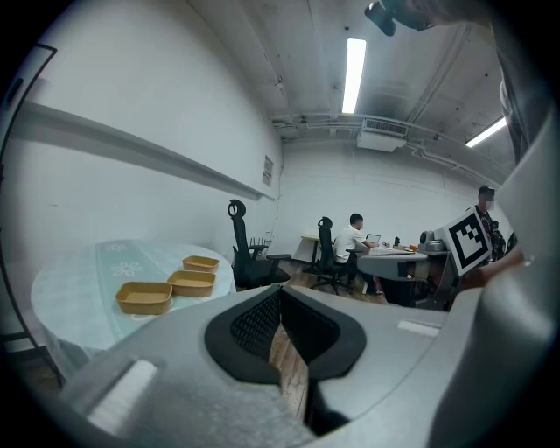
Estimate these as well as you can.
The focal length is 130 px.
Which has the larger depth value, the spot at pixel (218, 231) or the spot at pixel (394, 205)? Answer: The spot at pixel (394, 205) is farther.
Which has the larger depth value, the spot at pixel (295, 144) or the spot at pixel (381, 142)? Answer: The spot at pixel (295, 144) is farther.
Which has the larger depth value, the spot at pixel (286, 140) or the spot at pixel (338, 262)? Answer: The spot at pixel (286, 140) is farther.
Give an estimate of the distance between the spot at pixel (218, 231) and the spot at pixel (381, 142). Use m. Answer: approx 3.49 m
